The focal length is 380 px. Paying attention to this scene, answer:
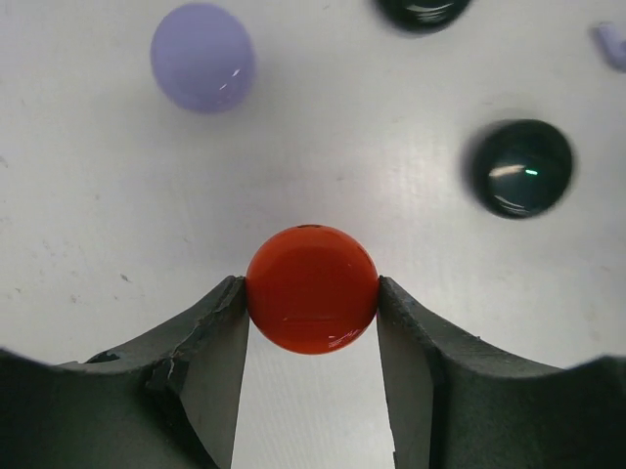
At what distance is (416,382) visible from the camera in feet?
0.289

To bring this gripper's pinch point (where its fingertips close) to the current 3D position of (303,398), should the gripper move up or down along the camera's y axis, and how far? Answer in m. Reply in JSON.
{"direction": "down", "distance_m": 0.079}

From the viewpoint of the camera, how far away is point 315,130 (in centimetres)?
19.9

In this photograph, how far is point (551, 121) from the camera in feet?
0.638

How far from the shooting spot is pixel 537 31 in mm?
186

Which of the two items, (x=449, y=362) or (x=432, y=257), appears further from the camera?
(x=432, y=257)

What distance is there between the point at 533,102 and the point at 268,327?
17.3 centimetres

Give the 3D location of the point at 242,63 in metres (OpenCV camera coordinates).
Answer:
(-0.033, -0.082, 0.179)

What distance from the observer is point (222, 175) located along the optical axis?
0.206 meters

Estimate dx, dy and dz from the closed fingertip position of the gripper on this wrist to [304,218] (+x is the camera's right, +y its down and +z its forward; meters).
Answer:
(-0.005, -0.029, 0.060)

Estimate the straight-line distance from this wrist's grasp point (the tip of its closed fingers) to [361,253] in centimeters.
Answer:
2.6

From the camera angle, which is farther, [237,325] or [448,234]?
[448,234]

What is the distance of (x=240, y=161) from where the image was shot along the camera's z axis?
8.02 inches

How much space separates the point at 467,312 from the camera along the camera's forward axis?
21.7cm

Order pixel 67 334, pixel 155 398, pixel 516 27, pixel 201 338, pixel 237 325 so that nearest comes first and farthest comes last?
1. pixel 155 398
2. pixel 201 338
3. pixel 237 325
4. pixel 516 27
5. pixel 67 334

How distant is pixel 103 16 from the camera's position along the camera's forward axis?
19.1 cm

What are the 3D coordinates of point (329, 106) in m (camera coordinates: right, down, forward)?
(0.008, -0.067, 0.197)

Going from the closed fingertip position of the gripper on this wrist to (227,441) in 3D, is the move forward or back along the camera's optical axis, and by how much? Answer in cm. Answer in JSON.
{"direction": "back", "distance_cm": 3.9}

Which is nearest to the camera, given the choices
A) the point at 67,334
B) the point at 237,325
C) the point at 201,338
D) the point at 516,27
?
the point at 201,338

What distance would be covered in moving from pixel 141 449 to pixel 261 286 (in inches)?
2.84

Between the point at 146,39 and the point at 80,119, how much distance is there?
5.5 centimetres

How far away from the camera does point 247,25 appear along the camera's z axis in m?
0.190

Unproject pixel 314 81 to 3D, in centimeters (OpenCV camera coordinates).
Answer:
(0.1, -8.0, 19.4)

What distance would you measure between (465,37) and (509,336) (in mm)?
164

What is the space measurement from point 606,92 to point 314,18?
15.1 centimetres

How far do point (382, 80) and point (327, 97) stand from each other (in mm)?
29
